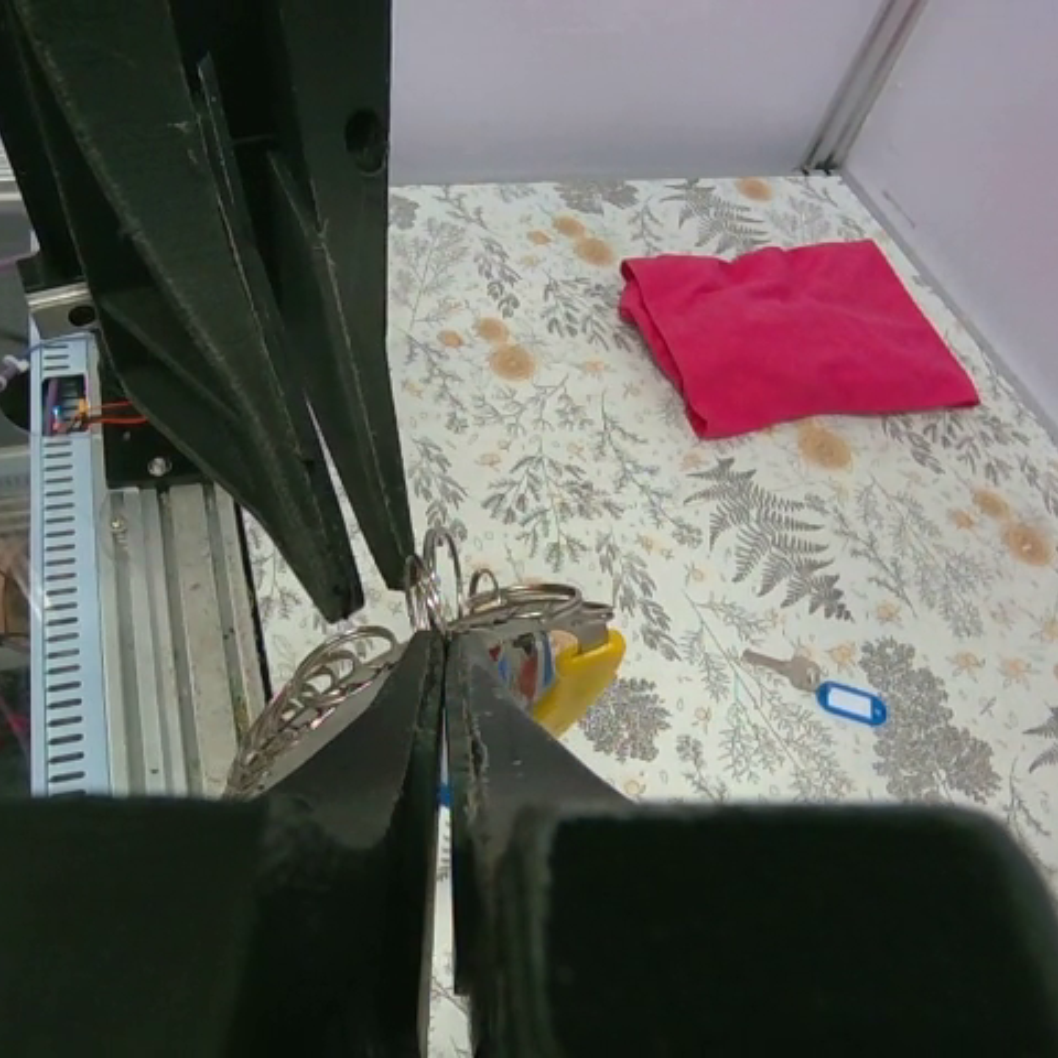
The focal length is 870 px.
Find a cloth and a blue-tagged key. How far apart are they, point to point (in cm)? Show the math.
Cloth: pixel (787, 331), depth ≈ 72.5 cm
Blue-tagged key: pixel (849, 702), depth ≈ 57.0 cm
Difference across the image ≈ 28.4 cm
Depth difference = 72.5 - 57.0 = 15.5 cm
Distance = √(difference across the image² + depth difference²) = √(28.4² + 15.5²) = 32.4 cm
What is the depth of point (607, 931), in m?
0.031
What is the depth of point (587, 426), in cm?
67.7
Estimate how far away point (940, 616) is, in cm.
62.3
